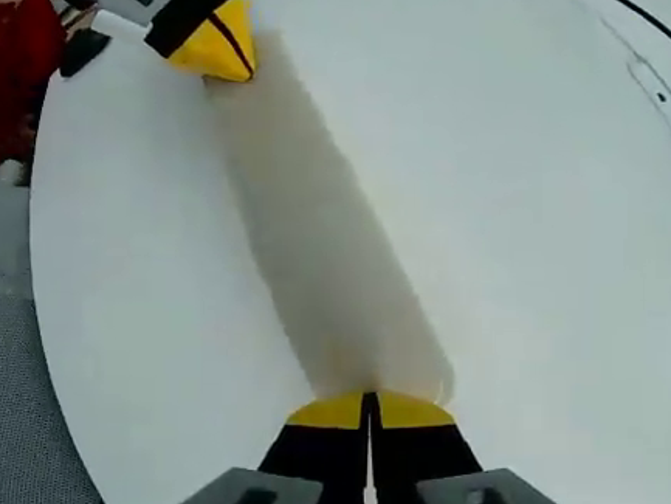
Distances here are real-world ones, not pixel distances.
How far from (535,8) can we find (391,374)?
305mm

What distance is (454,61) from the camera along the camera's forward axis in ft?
0.60

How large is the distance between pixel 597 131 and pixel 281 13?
0.848 ft

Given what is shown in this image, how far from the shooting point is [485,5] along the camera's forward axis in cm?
18.9

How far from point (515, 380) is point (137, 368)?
0.742 feet

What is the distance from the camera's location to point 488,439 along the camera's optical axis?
0.447ft

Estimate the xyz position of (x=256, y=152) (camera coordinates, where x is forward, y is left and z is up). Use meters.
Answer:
(0.190, 0.049, 0.060)

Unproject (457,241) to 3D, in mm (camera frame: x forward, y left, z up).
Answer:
(160, -62, 6)

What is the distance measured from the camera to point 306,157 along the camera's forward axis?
18.3 cm

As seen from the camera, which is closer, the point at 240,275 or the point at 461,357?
the point at 461,357

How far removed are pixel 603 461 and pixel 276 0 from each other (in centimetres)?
42.5

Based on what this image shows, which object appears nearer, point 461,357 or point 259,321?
point 461,357

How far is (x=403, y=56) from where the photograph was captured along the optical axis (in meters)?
0.19

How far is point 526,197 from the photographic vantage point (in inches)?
6.19

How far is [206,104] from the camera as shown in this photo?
20.8cm

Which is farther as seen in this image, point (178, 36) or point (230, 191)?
point (230, 191)

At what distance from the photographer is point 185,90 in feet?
0.71

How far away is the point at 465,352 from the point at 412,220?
0.07 m

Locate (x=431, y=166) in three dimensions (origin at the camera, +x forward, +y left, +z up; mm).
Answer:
(170, -52, 47)

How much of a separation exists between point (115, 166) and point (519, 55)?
32.0cm

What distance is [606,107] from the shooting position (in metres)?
0.16
